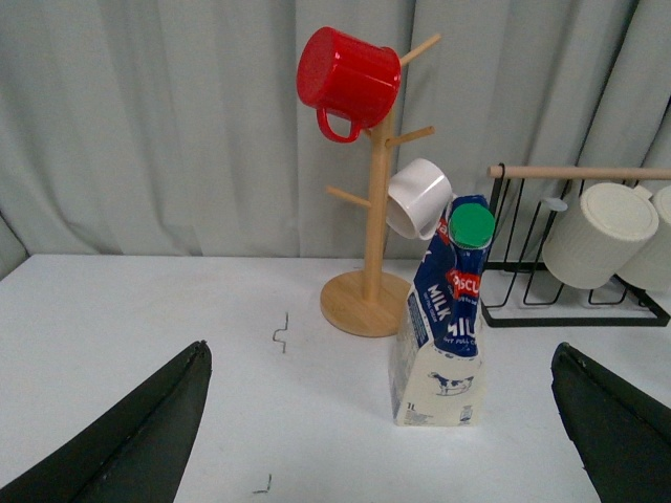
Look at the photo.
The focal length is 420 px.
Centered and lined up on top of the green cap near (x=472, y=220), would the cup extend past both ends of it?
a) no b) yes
b
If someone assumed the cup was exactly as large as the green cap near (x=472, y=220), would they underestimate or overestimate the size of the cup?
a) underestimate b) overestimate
a
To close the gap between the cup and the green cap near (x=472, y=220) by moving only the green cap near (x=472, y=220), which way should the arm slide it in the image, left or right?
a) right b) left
b
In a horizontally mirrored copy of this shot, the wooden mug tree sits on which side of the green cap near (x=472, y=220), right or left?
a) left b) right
b
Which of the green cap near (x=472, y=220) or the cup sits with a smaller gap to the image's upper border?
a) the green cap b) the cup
b
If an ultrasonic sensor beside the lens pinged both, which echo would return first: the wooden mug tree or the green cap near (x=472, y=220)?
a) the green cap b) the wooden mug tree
a
